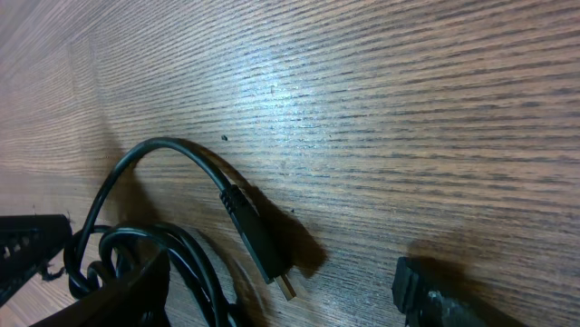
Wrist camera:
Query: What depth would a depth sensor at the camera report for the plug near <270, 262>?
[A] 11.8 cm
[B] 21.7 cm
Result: [A] 11.8 cm
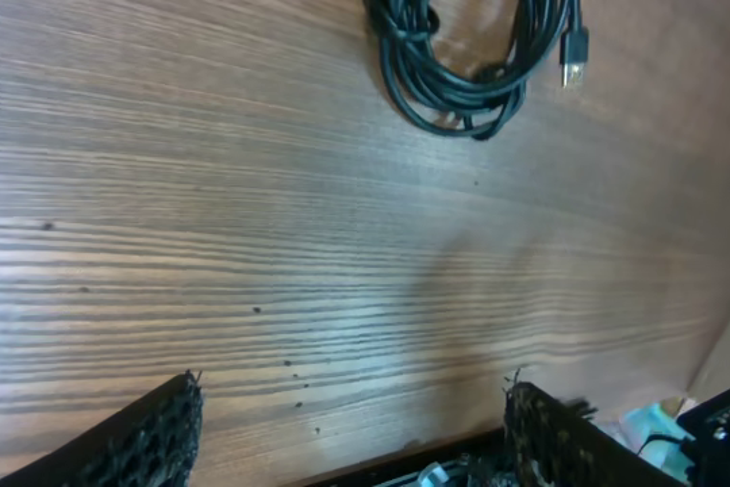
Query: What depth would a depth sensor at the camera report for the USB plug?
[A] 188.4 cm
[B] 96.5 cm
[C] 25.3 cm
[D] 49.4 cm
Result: [C] 25.3 cm
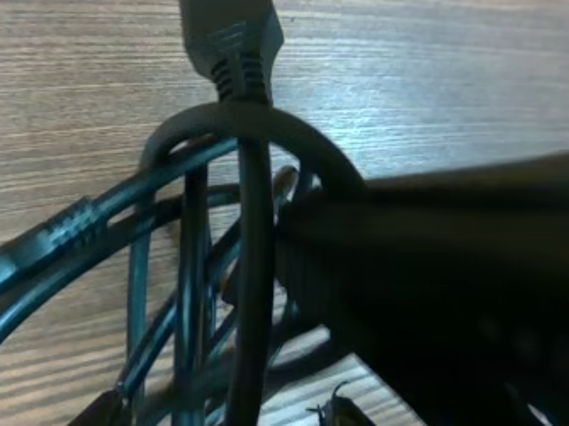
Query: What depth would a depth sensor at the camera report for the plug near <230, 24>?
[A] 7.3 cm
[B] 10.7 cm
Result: [B] 10.7 cm
